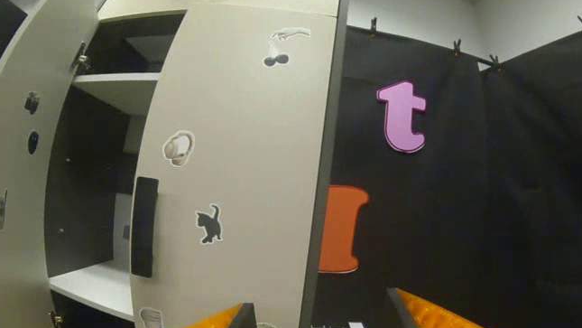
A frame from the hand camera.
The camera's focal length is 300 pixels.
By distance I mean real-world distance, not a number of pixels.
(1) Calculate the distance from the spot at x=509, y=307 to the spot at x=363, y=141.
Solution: Approx. 86.8 centimetres.
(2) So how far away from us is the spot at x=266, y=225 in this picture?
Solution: Approx. 37.2 centimetres.
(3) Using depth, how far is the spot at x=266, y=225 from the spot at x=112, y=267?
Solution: Approx. 52.8 centimetres.
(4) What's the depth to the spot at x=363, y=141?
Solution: Approx. 93.6 centimetres.
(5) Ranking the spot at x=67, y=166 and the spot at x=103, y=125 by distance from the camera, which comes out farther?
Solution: The spot at x=103, y=125.
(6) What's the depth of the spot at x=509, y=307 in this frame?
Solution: Approx. 65.9 centimetres.
